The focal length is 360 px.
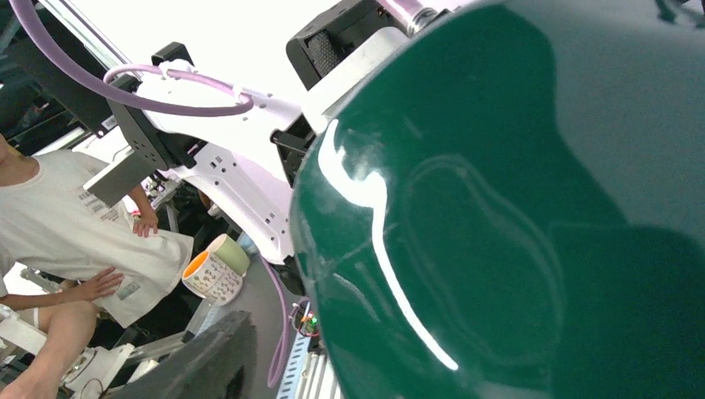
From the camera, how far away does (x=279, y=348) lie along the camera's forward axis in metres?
0.630

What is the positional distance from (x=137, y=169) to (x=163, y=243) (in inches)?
16.58

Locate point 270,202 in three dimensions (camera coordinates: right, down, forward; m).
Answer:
(-0.116, 0.000, 0.497)

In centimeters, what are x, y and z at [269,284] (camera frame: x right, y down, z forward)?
(-19.5, 18.9, 82.5)

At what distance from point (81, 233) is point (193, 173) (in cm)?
102.3

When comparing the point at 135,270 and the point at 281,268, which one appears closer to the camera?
the point at 281,268

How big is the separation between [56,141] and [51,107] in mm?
910

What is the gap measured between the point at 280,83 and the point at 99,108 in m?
0.471

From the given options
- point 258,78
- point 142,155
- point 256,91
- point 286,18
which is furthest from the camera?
point 258,78

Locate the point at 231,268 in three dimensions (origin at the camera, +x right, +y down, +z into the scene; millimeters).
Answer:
(-310, 165, 902)

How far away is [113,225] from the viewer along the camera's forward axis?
1216 millimetres

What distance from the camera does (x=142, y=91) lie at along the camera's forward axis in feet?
1.094

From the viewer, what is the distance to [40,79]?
0.762 m

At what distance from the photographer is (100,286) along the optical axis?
1161mm

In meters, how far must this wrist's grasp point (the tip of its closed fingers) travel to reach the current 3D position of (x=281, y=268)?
0.455

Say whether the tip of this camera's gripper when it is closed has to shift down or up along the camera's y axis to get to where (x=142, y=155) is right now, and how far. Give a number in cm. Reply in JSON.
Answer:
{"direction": "up", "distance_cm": 9.1}

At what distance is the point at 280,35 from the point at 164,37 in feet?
0.817

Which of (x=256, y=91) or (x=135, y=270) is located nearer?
(x=256, y=91)

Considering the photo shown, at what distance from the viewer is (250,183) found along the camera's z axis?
0.478 metres

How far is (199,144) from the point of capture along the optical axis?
17.25 inches

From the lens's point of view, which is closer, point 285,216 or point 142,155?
point 142,155

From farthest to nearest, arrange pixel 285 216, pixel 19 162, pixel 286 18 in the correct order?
pixel 19 162 > pixel 286 18 > pixel 285 216

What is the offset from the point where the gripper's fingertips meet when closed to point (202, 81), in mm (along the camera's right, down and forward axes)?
(-143, -147, 236)

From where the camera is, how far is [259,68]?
0.705 m

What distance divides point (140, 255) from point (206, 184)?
100.1cm

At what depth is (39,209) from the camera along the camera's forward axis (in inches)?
43.46
